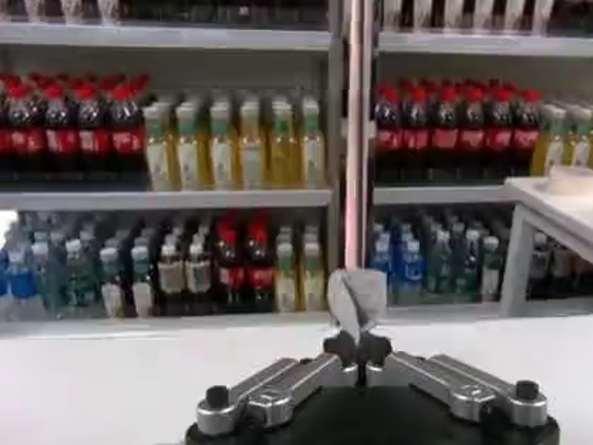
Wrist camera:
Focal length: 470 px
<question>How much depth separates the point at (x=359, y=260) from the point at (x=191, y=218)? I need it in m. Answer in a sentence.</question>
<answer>Seen from the camera, the point at (x=191, y=218) lies further off than the point at (x=359, y=260) by about 0.315 metres.</answer>
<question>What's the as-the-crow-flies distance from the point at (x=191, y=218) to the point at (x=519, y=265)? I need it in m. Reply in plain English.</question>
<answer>Straight-line distance, the point at (x=191, y=218) to the point at (x=519, y=265): 0.897 metres.</answer>
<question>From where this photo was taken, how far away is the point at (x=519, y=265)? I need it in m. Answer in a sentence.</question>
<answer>The z-distance from the camera to the point at (x=519, y=265) is 1.024 metres.</answer>
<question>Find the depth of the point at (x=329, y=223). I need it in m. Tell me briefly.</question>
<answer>The depth at the point at (x=329, y=223) is 1.182 metres.</answer>
